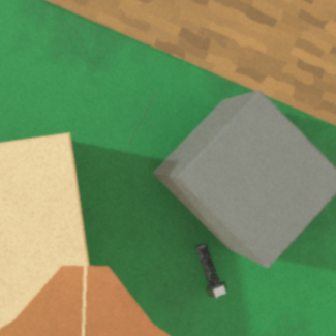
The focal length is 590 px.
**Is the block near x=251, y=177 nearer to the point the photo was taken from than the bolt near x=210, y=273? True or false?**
True.

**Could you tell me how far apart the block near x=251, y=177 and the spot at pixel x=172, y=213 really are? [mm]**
Around 58 mm, point to point.

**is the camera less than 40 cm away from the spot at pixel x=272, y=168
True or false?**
True.

